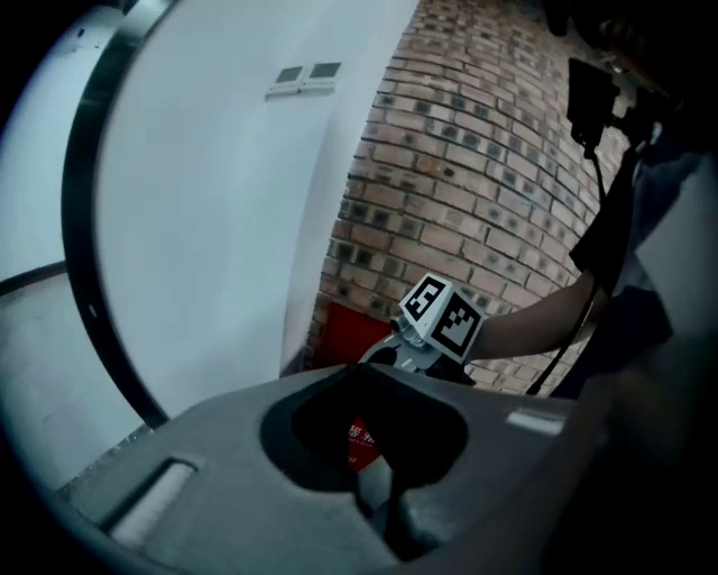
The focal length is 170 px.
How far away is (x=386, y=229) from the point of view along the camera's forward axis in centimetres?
46.0

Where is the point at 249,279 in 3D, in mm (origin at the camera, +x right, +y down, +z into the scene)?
(-199, -6, 276)

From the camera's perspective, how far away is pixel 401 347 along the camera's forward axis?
20.3cm

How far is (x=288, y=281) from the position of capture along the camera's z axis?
0.379 metres

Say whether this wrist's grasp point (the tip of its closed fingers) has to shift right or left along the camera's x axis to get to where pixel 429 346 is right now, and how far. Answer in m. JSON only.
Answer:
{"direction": "right", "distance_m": 0.068}

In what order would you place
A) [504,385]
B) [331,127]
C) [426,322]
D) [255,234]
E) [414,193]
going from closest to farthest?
1. [426,322]
2. [255,234]
3. [331,127]
4. [414,193]
5. [504,385]

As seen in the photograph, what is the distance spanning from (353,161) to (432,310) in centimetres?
47.2

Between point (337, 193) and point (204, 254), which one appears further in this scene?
point (337, 193)

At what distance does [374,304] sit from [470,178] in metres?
0.464

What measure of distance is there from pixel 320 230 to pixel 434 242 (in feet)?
1.021

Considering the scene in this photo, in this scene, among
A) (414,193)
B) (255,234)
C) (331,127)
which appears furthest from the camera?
(414,193)

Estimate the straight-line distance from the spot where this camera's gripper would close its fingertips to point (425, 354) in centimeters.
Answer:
9.2

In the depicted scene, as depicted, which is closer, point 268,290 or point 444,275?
point 268,290

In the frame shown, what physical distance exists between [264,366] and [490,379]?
2.512 ft

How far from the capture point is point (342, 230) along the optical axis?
1.603 ft

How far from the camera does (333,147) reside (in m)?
0.330

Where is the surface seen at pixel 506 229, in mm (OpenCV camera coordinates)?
(414, -149, 379)

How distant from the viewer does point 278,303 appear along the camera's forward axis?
0.377 meters

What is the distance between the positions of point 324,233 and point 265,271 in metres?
0.210

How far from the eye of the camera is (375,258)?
48.7 centimetres

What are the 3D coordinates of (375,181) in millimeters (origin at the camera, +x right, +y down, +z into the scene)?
(44, -283, 433)

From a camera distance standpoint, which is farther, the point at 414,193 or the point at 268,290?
the point at 414,193

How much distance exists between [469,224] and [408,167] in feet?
0.741

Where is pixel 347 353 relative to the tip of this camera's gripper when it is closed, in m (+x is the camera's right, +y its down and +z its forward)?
(-0.053, 0.206, 0.482)

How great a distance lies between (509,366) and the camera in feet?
1.516

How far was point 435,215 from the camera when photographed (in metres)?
0.420

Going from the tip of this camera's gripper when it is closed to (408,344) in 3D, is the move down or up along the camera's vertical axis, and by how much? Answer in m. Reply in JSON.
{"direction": "down", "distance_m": 0.022}
